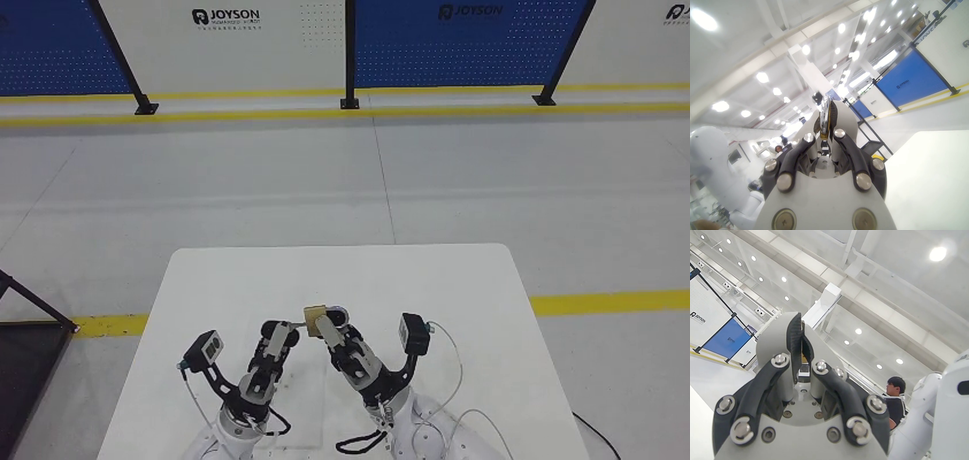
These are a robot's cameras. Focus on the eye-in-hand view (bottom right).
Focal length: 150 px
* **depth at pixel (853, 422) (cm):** 7.4
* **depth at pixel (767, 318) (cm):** 619.2
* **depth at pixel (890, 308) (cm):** 498.8
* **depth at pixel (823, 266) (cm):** 511.5
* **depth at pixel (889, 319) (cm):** 494.2
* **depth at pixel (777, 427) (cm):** 7.2
